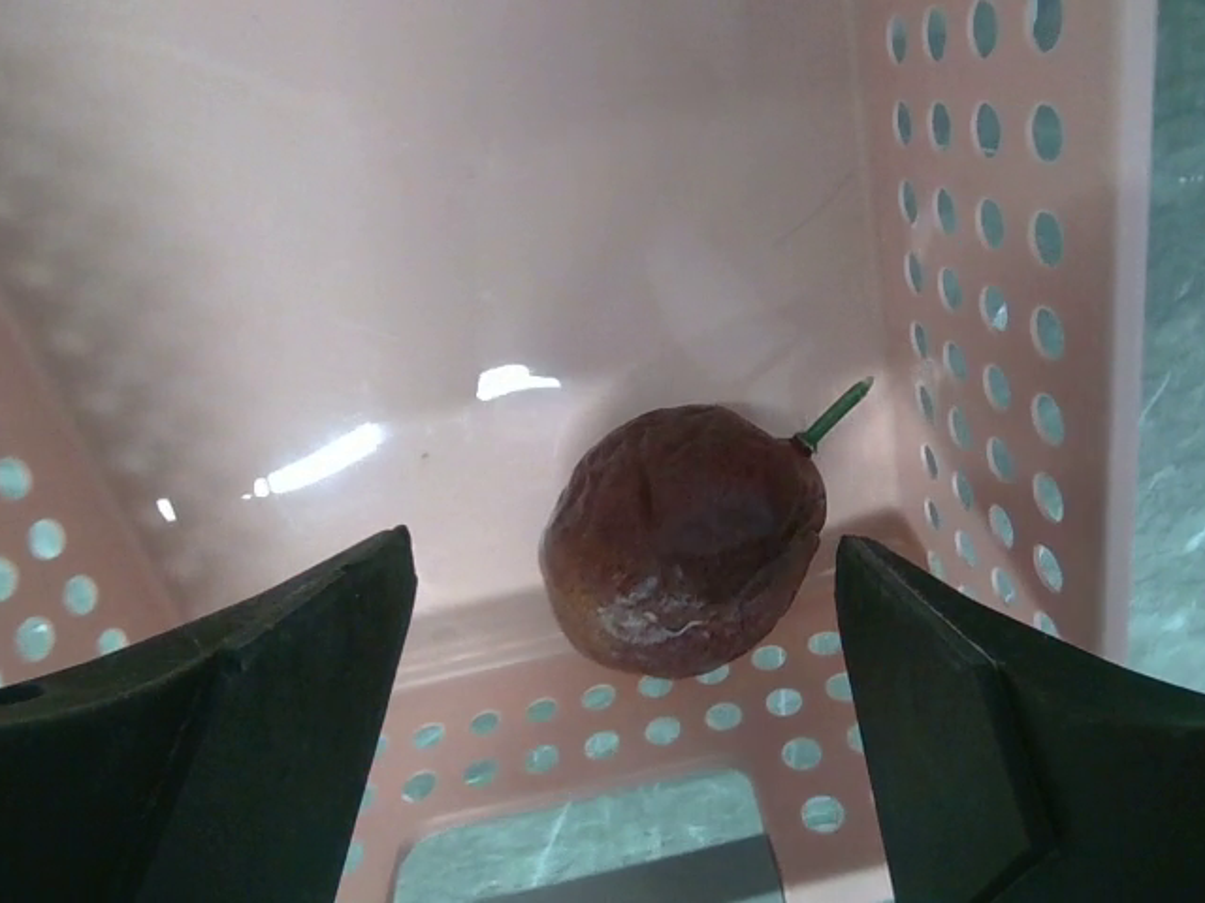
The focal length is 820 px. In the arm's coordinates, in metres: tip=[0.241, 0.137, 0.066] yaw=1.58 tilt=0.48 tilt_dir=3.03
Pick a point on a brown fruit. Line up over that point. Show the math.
Brown fruit: pixel (690, 512)
Where the gripper would land: (623, 517)
Offset right in the image ~ 0.013 m
Offset up in the image ~ 0.002 m
Image right, in the arm's axes = (cos(yaw), sin(yaw)) = (cos(1.58), sin(1.58)) = (-0.009, 1.000)
Image up, in the arm's axes = (-sin(yaw), cos(yaw)) = (-1.000, -0.009)
Move = offset right * image right + offset up * image up = 0.013 * (-0.009, 1.000) + 0.002 * (-1.000, -0.009) = (-0.002, 0.013) m
Goal = tip + move = (0.241, 0.137) + (-0.002, 0.013) = (0.239, 0.150) m
Length of the move = sqrt((-0.002)**2 + 0.013**2) = 0.013 m
Lined up already (within 0.02 m)? 0.013 < 0.02, so yes
